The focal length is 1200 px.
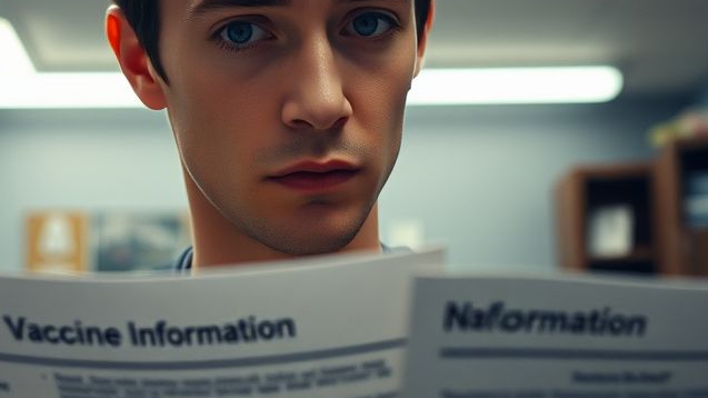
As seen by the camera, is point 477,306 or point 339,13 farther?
point 339,13

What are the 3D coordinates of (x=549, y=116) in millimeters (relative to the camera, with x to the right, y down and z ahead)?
(1147, -486, 7007)

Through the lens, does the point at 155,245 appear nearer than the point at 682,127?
No

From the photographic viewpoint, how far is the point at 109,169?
22.6ft

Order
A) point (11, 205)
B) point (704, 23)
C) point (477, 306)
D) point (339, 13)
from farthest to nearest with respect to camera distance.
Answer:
point (11, 205) > point (704, 23) > point (339, 13) > point (477, 306)

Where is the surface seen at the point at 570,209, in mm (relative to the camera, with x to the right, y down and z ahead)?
(1159, 55, 6417)

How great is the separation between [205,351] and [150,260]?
6296mm

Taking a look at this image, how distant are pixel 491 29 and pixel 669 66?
1292 millimetres

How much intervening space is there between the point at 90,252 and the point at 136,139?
70cm

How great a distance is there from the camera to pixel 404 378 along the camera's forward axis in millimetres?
599

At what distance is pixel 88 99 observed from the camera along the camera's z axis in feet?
21.0

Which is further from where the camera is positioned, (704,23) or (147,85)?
(704,23)

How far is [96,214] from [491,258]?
228cm

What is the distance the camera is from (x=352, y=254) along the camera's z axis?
0.88 metres

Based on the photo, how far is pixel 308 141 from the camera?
79 centimetres

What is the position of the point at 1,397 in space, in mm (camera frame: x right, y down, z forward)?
(-187, 105, 640)

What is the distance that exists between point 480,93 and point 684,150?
4.05ft

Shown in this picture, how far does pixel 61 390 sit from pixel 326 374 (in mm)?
143

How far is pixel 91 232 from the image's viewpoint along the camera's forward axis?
681cm

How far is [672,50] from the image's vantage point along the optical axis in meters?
6.01

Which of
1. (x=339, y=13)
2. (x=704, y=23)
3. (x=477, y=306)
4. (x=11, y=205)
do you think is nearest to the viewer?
(x=477, y=306)

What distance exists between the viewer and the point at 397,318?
60 centimetres

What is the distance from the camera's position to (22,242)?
6784 mm
